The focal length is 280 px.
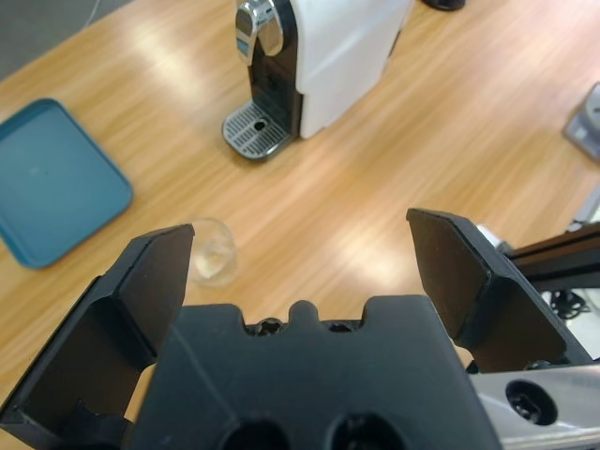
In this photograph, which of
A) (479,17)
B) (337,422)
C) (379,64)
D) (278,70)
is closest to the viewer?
(337,422)

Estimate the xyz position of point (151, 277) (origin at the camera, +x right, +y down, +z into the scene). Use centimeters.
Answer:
(-5.0, 1.1, 9.0)

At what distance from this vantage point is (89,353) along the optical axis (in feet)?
0.228

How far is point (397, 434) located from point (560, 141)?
0.640 m

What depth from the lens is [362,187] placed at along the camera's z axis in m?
0.419

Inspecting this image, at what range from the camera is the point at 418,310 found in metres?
0.057

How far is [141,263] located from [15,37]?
2.266 m

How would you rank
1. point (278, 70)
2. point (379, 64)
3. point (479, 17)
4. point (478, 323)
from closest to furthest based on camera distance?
point (478, 323)
point (278, 70)
point (379, 64)
point (479, 17)

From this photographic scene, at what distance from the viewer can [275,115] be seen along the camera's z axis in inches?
15.82

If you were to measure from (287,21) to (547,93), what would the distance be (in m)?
0.522

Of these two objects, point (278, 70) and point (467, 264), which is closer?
point (467, 264)

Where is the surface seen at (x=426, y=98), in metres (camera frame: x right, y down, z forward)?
(0.204, -0.244, 0.470)

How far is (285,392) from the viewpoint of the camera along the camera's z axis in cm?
4.4

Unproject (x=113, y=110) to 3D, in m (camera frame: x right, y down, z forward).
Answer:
(-0.293, -0.203, 0.421)

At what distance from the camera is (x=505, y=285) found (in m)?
0.075

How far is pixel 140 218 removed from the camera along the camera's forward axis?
1.253ft

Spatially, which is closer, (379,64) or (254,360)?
(254,360)

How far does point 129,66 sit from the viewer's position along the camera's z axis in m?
0.443

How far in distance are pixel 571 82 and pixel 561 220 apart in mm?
300

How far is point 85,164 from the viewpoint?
0.393m

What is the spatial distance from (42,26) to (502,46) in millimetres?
2136

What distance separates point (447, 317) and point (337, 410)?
0.070 m

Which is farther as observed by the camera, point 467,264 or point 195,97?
point 195,97
